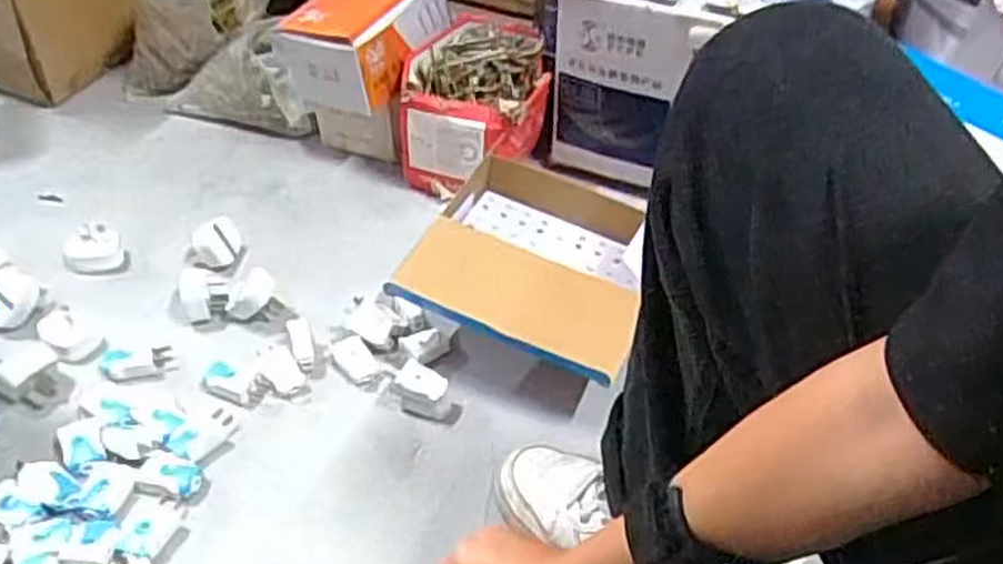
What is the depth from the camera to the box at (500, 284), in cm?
85.4
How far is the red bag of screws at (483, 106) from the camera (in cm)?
99.6
